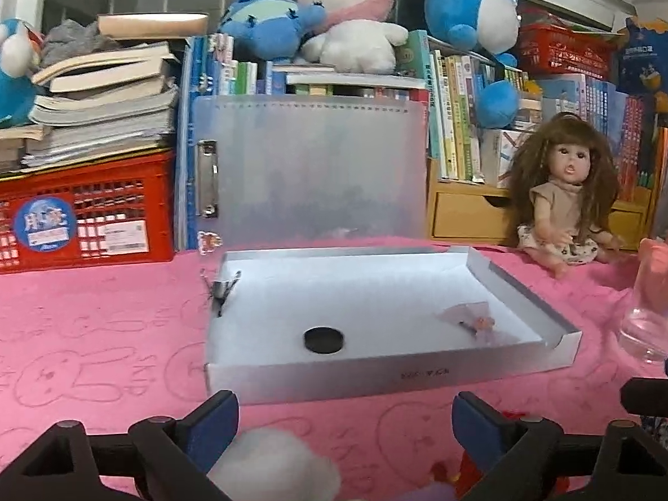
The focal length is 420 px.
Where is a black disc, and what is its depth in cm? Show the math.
Pixel: (323, 339)
Opposite edges: (303, 340), (344, 340)
Span in the image = 344 - 303 = 41 px
True span ≈ 3.5 cm
Depth = focal length * true span / span in the image = 420 * 3.5 / 41 = 35.9 cm
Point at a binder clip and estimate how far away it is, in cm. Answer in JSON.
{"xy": [223, 293], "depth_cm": 37.2}
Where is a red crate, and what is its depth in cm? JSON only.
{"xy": [57, 222], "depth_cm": 47.8}
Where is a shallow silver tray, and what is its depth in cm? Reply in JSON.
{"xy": [395, 377], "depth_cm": 29.5}
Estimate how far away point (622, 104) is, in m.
0.653
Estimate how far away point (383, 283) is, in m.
0.472
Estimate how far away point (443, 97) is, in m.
0.628
